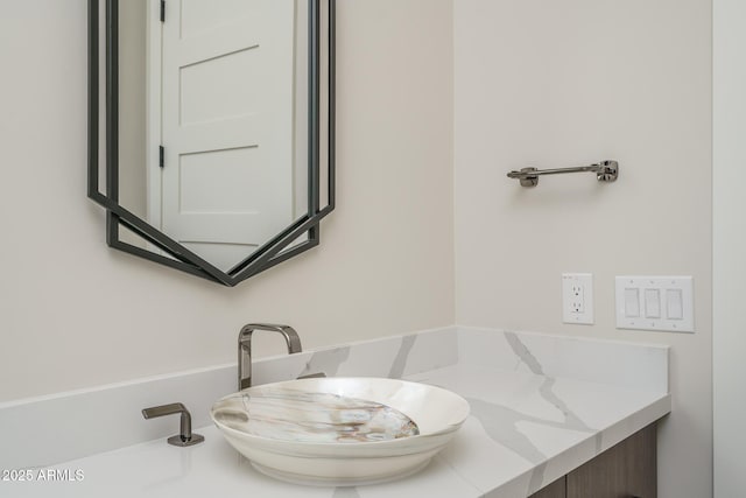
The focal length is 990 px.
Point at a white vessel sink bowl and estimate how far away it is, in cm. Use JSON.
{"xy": [333, 423], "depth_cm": 167.3}
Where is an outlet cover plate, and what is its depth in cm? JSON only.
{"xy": [577, 297], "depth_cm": 214.0}
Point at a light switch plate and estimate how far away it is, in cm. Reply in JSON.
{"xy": [655, 303], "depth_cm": 202.4}
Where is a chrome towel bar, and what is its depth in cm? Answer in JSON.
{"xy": [598, 168], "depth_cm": 207.1}
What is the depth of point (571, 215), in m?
2.158
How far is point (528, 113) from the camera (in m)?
2.234
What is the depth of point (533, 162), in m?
2.229
